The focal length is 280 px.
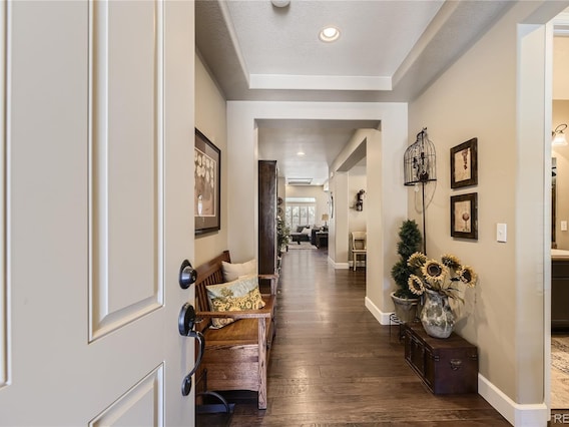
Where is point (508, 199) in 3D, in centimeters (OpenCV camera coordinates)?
(142, -9, 171)

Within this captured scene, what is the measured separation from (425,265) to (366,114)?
189 centimetres

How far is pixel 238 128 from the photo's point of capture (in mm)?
3237

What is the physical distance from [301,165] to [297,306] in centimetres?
473

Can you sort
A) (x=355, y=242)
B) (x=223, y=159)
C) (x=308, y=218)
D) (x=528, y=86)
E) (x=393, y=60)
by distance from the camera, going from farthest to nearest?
(x=308, y=218), (x=355, y=242), (x=223, y=159), (x=393, y=60), (x=528, y=86)

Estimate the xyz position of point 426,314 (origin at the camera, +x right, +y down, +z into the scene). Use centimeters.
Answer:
(112, 79, 215)

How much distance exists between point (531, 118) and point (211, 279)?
2524mm

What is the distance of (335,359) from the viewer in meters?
2.50

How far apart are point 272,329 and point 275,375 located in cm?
60

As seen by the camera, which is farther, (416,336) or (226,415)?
(416,336)

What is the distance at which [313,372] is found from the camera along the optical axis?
2.31 metres

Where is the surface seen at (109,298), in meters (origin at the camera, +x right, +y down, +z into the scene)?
(-0.35, 0.17, 0.58)

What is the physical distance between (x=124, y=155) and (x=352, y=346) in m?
2.76

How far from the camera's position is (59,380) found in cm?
48

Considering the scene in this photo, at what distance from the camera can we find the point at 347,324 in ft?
10.9

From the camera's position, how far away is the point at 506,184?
172cm

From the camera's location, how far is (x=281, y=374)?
90.2 inches

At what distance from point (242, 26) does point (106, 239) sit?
2168mm

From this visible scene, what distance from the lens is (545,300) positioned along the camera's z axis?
163cm

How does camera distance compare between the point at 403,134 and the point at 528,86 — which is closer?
the point at 528,86

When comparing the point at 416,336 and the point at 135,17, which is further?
the point at 416,336

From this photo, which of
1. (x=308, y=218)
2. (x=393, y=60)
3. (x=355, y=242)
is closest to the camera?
(x=393, y=60)

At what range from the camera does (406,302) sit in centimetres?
277
